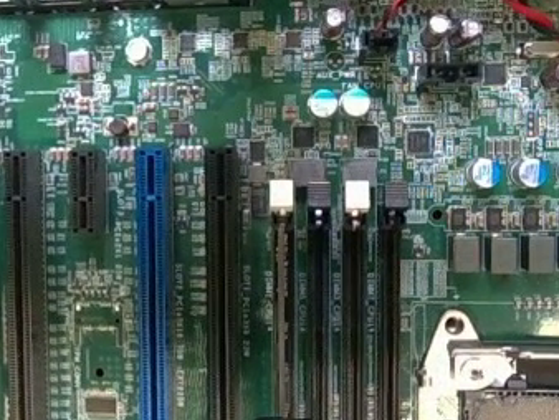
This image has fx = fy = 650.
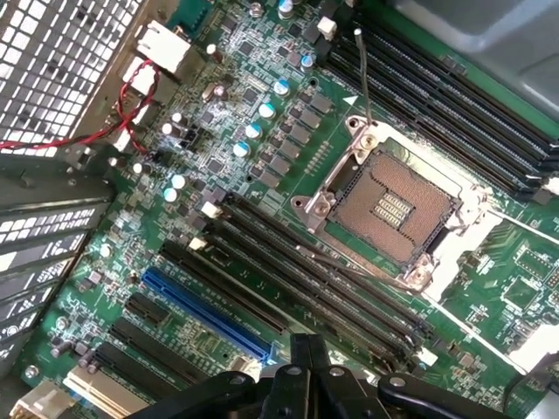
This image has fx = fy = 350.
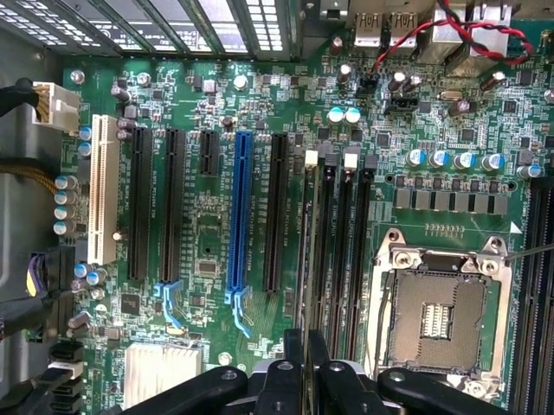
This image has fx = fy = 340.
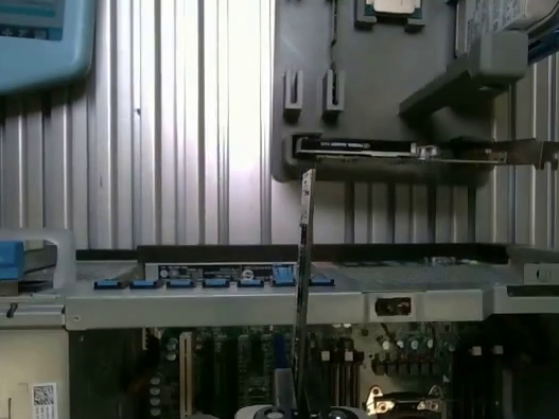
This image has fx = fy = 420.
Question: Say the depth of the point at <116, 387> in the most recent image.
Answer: 29.3 cm

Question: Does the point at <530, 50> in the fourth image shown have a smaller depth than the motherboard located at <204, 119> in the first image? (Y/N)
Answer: N

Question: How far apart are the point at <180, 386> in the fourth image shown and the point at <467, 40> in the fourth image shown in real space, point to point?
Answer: 39.5 cm

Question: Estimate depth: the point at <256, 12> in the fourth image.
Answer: 39.6 cm

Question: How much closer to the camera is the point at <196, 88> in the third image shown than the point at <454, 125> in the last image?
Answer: 20.1 cm

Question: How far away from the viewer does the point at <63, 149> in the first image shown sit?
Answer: 19.8 cm

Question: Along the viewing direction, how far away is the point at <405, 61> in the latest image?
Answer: 39.8 cm

